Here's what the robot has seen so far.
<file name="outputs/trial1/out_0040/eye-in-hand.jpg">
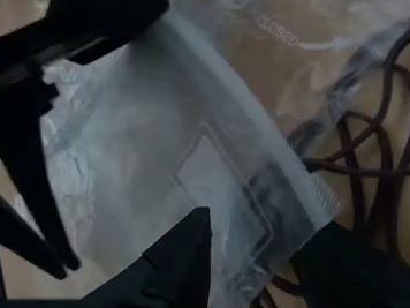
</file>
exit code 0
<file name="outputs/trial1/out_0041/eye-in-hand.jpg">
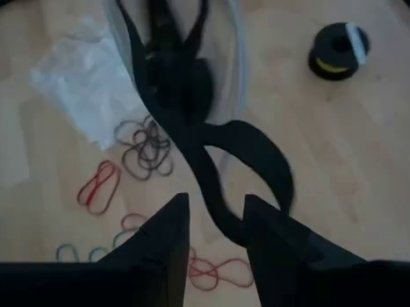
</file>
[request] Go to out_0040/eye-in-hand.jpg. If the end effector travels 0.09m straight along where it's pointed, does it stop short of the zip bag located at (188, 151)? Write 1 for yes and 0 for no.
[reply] 0
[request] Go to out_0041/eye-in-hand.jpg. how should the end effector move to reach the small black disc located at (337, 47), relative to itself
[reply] The move that takes the tool tip to the small black disc located at (337, 47), in its own frame, is 0.186m right, 0.062m up and 0.301m forward.
